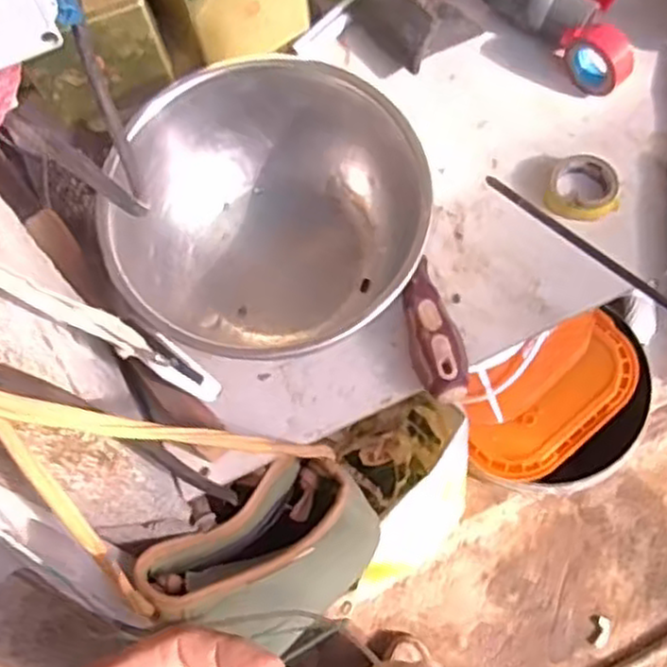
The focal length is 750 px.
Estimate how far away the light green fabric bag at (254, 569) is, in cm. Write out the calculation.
Edges: (161, 627), (360, 489)
Actual span ≈ 18.3 cm
Span in pixels = √((360 - 161)² + (627 - 489)²) = 242 px
Distance from the camera = focal length · actual span / span in pixels = 750 · 18.3 / 242 = 56.7 cm
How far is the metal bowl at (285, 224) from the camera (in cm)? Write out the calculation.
Edges: (97, 205), (432, 205)
Actual span ≈ 21.8 cm
Span in pixels = 432 - 97 = 335 px
Distance from the camera = focal length · actual span / span in pixels = 750 · 21.8 / 335 = 48.8 cm
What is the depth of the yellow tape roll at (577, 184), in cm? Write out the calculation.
Edges: (544, 191), (620, 191)
Actual span ≈ 5.2 cm
Span in pixels = 620 - 544 = 76 px
Distance from the camera = focal length · actual span / span in pixels = 750 · 5.2 / 76 = 51.3 cm
